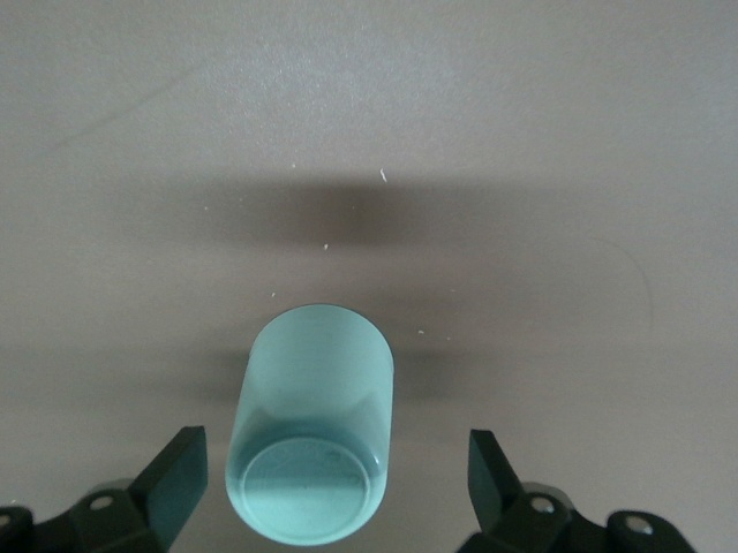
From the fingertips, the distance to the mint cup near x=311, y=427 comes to 0.023m.
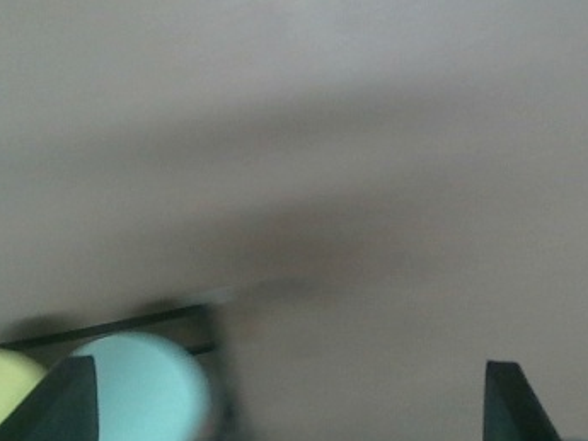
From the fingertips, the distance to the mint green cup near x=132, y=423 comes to 0.182m.
